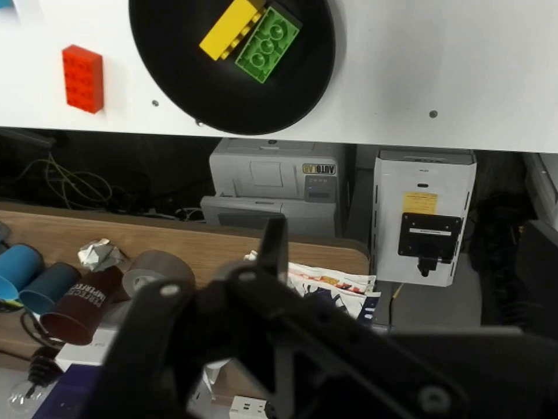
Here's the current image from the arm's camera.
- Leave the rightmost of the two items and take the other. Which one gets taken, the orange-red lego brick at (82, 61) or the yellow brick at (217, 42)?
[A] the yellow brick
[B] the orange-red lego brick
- [B] the orange-red lego brick
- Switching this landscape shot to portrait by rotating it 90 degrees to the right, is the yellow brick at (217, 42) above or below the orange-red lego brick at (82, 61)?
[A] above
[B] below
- [B] below
